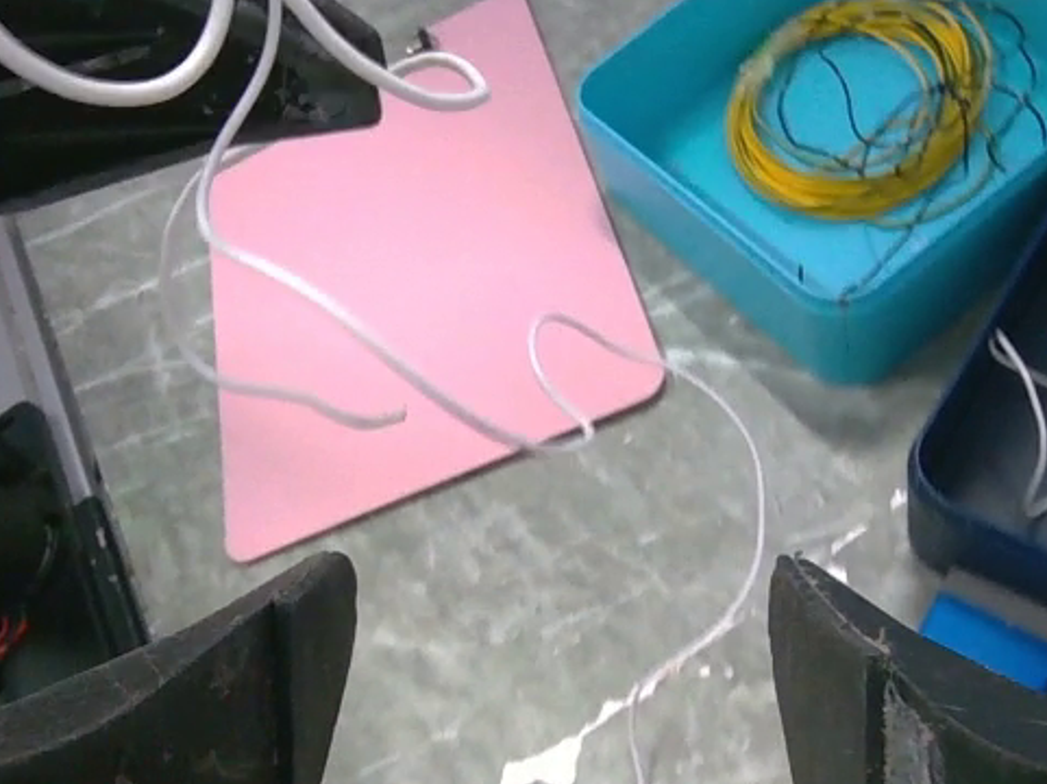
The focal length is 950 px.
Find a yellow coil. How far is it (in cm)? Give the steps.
Location: (839, 186)
Opposite edges: (732, 98), (982, 110)
Apparent size = √((982 - 732)² + (110 - 98)²) = 250 px
Actual size ≈ 11.3 cm
Depth = focal length · actual size / apparent size = 950 · 11.3 / 250 = 42.9 cm
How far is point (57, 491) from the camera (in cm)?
47.4
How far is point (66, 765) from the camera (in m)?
0.07
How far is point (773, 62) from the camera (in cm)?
45.9
